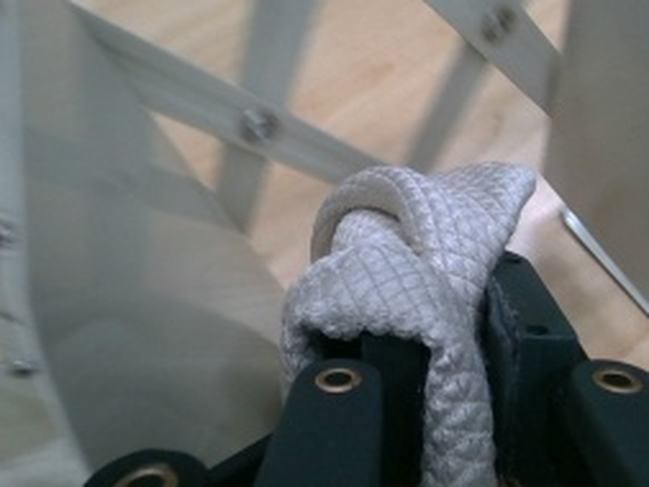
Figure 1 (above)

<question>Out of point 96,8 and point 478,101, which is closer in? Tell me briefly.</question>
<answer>Point 478,101, by the look of it.</answer>
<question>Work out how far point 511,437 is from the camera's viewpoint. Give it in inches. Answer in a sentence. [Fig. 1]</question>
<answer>The camera is 3.0 inches from point 511,437.</answer>
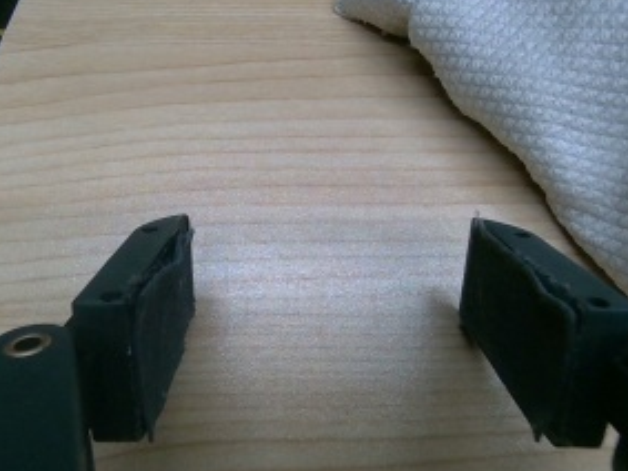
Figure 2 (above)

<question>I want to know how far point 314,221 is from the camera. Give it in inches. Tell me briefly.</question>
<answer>Approximately 4.7 inches.</answer>
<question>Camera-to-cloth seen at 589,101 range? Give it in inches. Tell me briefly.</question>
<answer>Looks like 4.9 inches.</answer>
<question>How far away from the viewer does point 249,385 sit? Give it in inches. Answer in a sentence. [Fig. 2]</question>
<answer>It's roughly 4.0 inches from the lens.</answer>
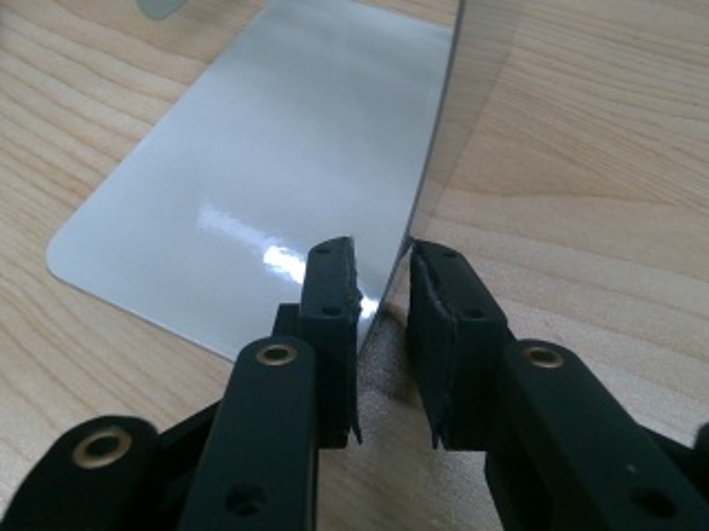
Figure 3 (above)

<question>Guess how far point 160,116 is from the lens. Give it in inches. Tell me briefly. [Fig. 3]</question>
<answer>Maybe 5.8 inches.</answer>
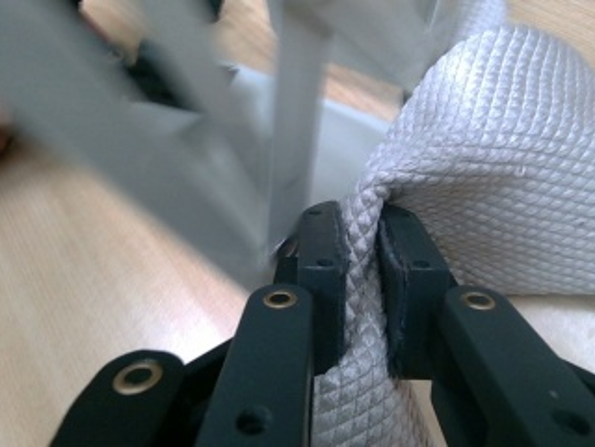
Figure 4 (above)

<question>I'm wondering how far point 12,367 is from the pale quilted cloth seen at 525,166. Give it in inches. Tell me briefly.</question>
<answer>Around 7.3 inches, point to point.</answer>
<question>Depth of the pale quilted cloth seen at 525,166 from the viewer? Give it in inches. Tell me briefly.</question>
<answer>Roughly 3.3 inches.</answer>
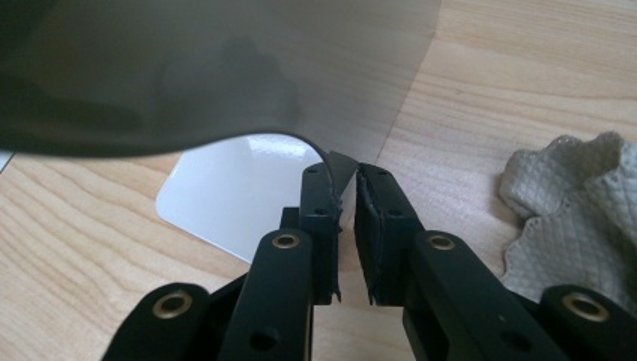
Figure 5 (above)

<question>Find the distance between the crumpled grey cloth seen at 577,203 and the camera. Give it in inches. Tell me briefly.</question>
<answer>4.2 inches.</answer>
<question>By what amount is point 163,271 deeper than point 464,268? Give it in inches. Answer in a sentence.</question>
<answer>Depth difference is 3.0 inches.</answer>
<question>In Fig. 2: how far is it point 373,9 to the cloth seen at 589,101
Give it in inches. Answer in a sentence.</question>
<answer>I'd say 2.6 inches.</answer>
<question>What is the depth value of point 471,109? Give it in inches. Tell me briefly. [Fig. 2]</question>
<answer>5.3 inches from the camera.</answer>
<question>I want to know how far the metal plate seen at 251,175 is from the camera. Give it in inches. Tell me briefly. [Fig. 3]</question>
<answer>5.3 inches or so.</answer>
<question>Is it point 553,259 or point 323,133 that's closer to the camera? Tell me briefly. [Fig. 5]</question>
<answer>Looks like point 553,259.</answer>
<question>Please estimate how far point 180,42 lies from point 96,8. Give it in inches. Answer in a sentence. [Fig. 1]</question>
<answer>I'd say 2.8 inches.</answer>
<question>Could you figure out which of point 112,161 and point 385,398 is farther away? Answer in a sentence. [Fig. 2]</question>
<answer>Point 112,161 is further.</answer>
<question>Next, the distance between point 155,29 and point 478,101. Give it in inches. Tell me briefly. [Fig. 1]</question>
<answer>Best guess: 7.3 inches.</answer>
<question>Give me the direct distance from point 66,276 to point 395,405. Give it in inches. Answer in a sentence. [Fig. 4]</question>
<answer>My estimate is 5.8 inches.</answer>
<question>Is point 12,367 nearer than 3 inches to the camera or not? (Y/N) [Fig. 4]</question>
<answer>N</answer>
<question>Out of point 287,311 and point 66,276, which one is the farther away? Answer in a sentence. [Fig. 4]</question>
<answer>I think point 66,276.</answer>
